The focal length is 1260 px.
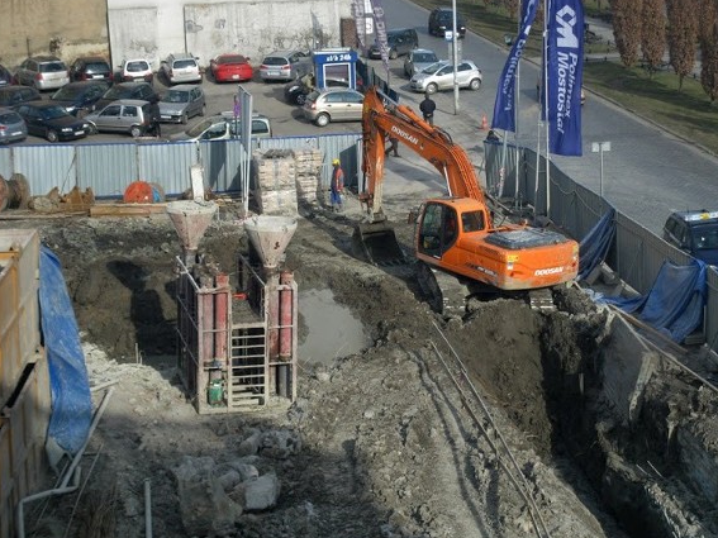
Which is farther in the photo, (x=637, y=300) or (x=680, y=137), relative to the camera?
(x=680, y=137)

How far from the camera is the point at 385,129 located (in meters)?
26.7

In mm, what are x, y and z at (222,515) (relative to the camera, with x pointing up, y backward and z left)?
(-2924, -14977, 1619)

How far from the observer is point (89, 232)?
2787 cm

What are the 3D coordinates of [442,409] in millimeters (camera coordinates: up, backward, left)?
(-2061, -18506, -1225)

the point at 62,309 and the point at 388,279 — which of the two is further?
the point at 388,279

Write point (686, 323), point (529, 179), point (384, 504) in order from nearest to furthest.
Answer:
1. point (384, 504)
2. point (686, 323)
3. point (529, 179)

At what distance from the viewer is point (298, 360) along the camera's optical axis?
2138cm

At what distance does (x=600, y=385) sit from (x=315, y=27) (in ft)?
111

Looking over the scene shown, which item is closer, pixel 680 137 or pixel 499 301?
pixel 499 301

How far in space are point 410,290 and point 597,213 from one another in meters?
4.50

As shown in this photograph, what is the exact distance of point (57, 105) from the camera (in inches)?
1558

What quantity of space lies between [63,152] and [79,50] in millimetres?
19214

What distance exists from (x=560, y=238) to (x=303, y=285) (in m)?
5.29

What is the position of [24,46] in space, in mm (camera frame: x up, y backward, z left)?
(8620, -48983, 12929)

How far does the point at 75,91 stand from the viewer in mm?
42416

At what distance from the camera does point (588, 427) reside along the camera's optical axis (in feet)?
62.5

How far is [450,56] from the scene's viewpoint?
1979 inches

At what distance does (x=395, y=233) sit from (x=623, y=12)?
84.4ft

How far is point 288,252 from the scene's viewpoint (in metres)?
26.6

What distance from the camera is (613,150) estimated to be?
37.5 meters

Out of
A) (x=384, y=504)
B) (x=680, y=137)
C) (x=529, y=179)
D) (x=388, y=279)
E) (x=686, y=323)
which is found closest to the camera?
(x=384, y=504)

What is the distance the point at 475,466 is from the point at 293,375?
3666mm
